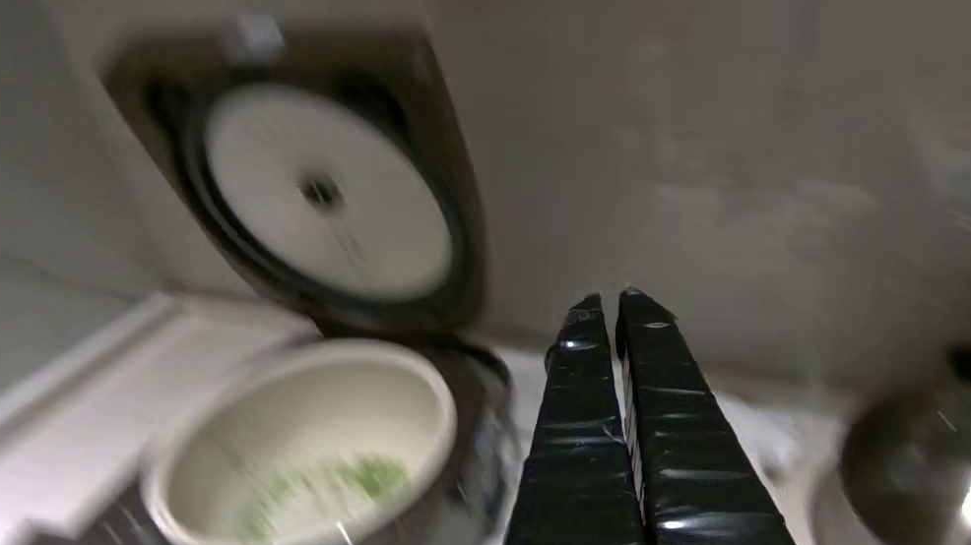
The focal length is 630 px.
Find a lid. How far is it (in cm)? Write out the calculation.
Position in the image: (329, 217)
Endpoints: (181, 141), (467, 272)
Size in the image = sqrt((467 - 181)**2 + (272 - 141)**2) = 315 px
Physical size ~ 23.6 cm
Distance from the camera = focal length * physical size / size in the image = 630 * 23.6 / 315 = 47.2 cm
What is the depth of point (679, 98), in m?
0.563
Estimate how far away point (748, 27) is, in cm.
50.9
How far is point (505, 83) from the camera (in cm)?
61.3
